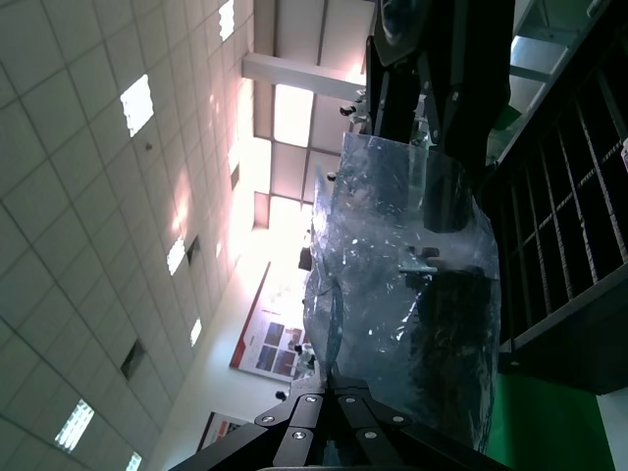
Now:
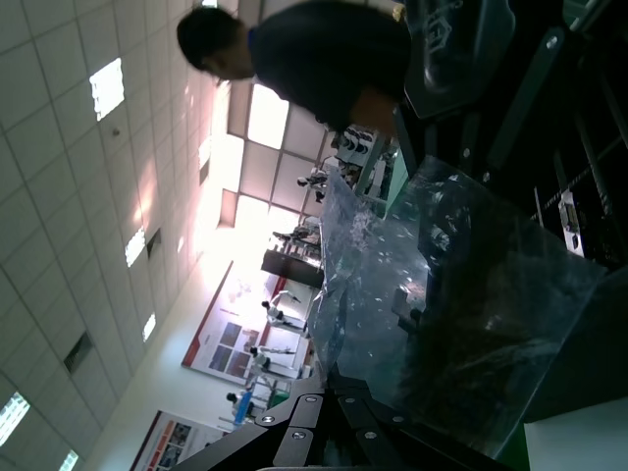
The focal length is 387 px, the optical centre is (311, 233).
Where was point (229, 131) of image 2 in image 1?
[255, 135]
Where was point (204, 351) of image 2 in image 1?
[250, 352]
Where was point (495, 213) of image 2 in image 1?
moved
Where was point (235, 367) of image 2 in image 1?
[281, 366]
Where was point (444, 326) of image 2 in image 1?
moved
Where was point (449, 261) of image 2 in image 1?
moved
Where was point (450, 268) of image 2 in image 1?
moved
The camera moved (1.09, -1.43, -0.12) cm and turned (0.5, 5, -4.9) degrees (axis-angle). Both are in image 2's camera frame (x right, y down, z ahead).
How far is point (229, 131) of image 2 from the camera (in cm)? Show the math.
Same point in image 1: (255, 135)
Lens distortion: small
Corrected for the turn = (255, 135) rotated by (-0.5, -5, 4.9) degrees = (229, 131)
Parallax in x = 229 − 229 = 0 px, too small to triangulate
Depth by eye ≈ 697.4 cm
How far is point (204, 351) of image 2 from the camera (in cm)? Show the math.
Same point in image 1: (250, 352)
Lens distortion: small
Corrected for the turn = (250, 352) rotated by (-0.5, -5, 4.9) degrees = (204, 351)
Parallax in x = 204 − 204 = 0 px, too small to triangulate
Depth by eye ≈ 666.1 cm
